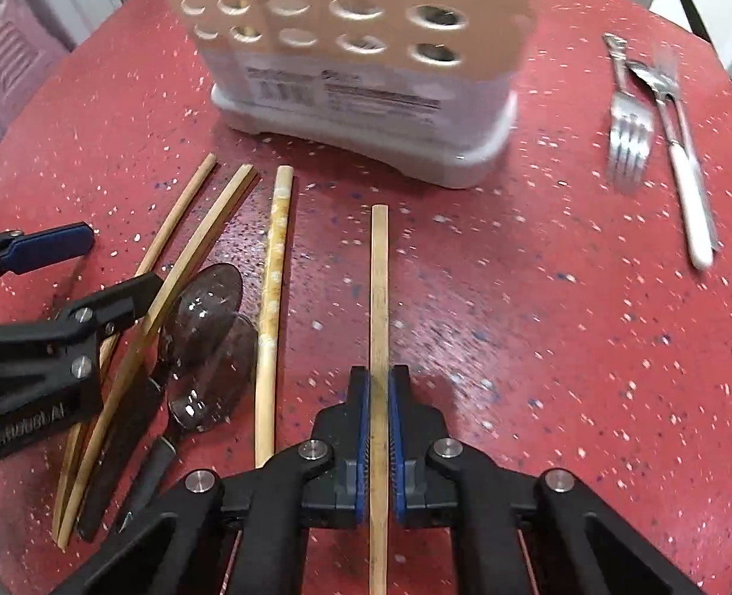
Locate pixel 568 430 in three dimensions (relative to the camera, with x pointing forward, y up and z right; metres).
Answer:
(0.121, -0.053, 0.079)

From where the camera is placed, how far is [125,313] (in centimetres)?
12.3

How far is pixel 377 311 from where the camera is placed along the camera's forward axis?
5.43 inches

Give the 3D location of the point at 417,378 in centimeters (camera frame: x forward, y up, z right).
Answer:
(13.3, -3.0, 1.9)

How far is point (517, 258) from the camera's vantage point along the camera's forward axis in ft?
0.472

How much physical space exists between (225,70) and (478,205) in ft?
0.429

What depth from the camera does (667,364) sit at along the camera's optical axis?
0.123 metres

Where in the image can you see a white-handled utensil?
(688, 177)

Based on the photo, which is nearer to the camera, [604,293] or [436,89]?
[436,89]

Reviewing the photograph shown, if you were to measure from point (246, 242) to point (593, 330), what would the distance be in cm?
15.6

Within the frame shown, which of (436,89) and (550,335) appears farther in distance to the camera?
(550,335)

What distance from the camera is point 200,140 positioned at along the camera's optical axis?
0.586 ft

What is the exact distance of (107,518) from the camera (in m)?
0.120

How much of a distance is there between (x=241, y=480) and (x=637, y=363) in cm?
15.6

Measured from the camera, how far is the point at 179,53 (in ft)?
0.707

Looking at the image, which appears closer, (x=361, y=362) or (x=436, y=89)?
(x=436, y=89)

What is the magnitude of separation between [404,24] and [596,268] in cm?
12.6

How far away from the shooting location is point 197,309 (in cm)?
14.1
